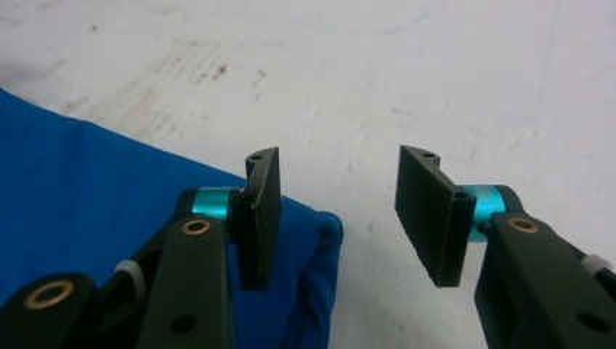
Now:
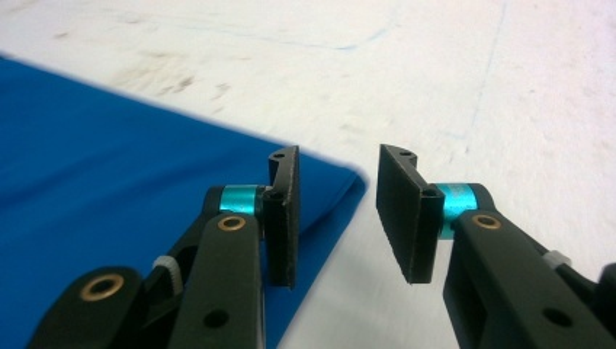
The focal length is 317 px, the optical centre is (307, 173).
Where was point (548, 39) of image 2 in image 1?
out of view
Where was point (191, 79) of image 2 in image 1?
[227, 66]
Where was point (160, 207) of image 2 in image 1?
hidden
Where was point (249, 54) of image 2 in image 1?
[286, 40]
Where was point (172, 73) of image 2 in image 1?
[207, 61]
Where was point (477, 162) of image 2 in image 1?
[548, 145]
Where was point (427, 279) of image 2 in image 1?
on the gripper
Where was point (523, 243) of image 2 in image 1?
on the gripper
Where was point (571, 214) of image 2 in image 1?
out of view
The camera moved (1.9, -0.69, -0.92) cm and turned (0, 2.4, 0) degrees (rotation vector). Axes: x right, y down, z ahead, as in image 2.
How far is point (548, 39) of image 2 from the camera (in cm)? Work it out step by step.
Same point in image 1: out of view, so can't triangulate
Depth by eye ~ 19.3 cm
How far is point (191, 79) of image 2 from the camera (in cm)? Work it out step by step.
Same point in image 1: (227, 66)
Lens distortion: small
Corrected for the turn = (227, 66) rotated by (0, -2.4, 0) degrees = (213, 65)
Parallax in x = 213 - 191 = 22 px
Pixels from centre = 213 - 307 = -94 px
Depth = (focal length * move right - pixels from centre * move ahead) / parallax = (317 * 1.9 - (-94) * (-0.92)) / 22 = (602.3 - 86.48) / 22 = 515.82 / 22 = 23.4 cm
